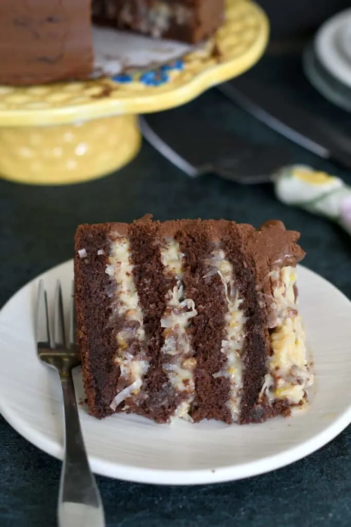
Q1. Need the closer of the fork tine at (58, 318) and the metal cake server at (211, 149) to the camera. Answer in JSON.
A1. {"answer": "fork tine"}

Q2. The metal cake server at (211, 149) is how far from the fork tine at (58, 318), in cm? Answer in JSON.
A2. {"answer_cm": 25.3}

